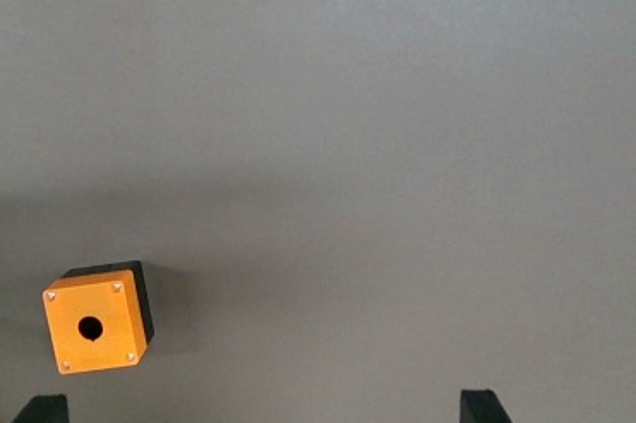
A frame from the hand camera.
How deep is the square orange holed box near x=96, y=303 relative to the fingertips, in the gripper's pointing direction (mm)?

about 398 mm

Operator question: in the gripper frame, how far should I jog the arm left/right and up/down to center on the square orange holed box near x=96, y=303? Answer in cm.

left 16.8 cm, down 11.1 cm

